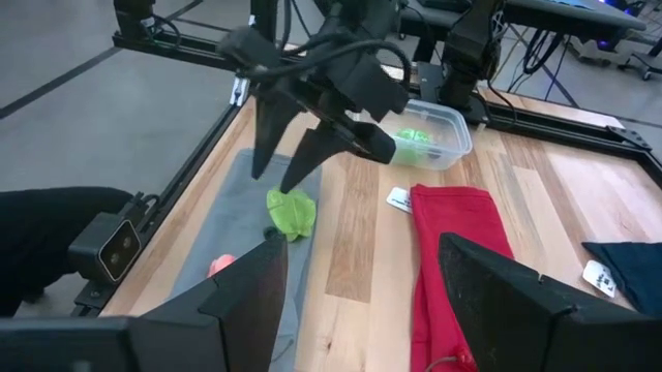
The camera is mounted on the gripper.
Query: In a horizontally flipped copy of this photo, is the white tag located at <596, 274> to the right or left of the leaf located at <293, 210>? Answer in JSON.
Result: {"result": "left"}
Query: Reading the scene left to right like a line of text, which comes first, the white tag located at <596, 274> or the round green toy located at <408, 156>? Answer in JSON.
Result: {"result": "the round green toy"}
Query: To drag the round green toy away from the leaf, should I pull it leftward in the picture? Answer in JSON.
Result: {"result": "no"}
